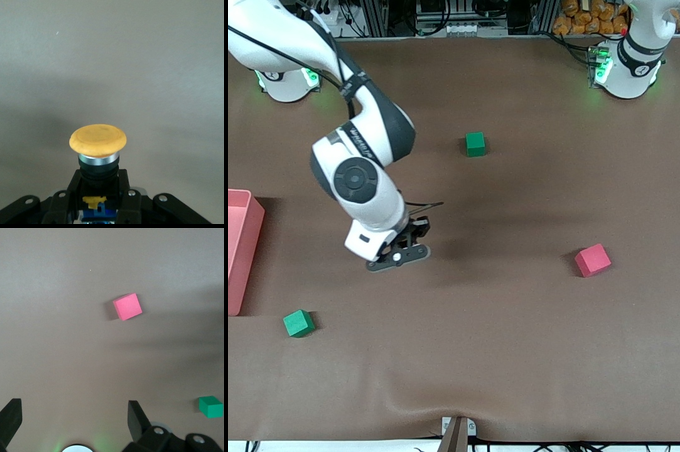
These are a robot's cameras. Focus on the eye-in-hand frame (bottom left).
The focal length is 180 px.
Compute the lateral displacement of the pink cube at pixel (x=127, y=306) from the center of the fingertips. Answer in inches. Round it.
Close to 5 inches right.
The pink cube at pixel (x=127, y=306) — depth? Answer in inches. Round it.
Somewhere near 20 inches.
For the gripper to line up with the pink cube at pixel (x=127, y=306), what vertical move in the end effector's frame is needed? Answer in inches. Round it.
Jog 5 inches up.
